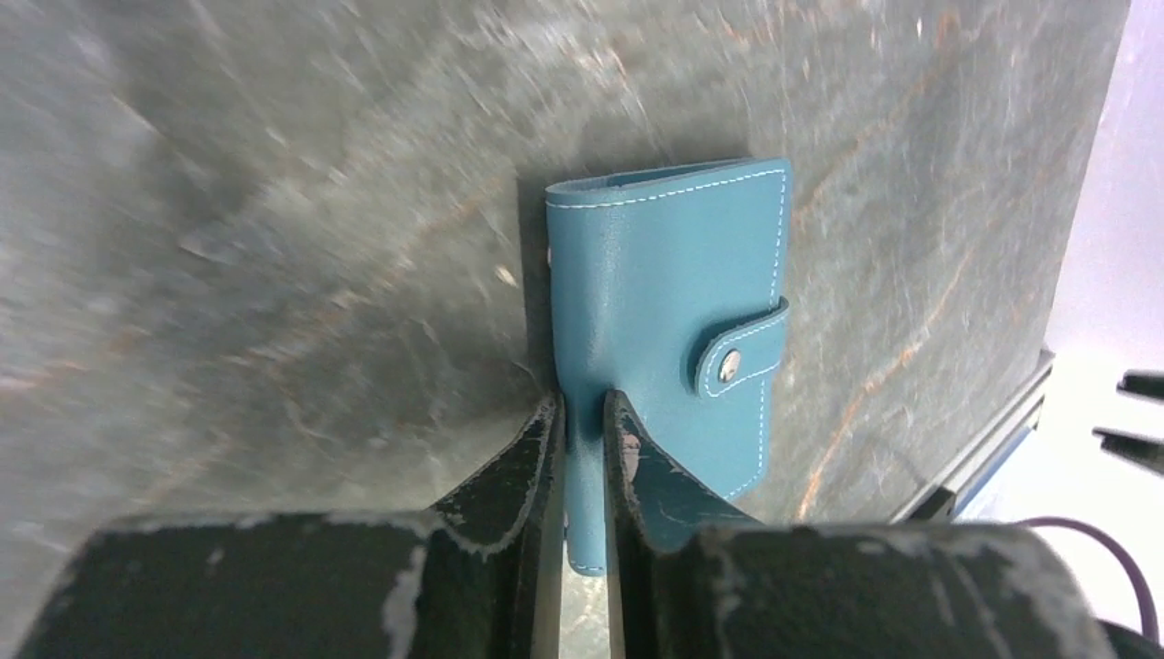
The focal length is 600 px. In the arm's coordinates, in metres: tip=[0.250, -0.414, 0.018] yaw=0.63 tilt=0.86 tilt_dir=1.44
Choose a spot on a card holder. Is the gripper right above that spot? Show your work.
Card holder: pixel (673, 316)
Going straight down, the gripper lands at: (561, 394)
Gap right in the picture ≈ 0.020 m
Gap up in the picture ≈ 0.022 m
Picture right, in the arm's axes = (cos(yaw), sin(yaw)) = (cos(0.63), sin(0.63)) = (0.808, 0.589)
Picture up, in the arm's axes = (-sin(yaw), cos(yaw)) = (-0.589, 0.808)
Move = gap right * picture right + gap up * picture up = 0.020 * (0.808, 0.589) + 0.022 * (-0.589, 0.808) = (0.003, 0.030) m
Target = tip + move = (0.250, -0.414) + (0.003, 0.030) = (0.253, -0.384) m
Distance to move = sqrt(0.003^2 + 0.030^2) = 0.030 m
Lined up (within 0.02 m)? 0.030 >= 0.02, so no
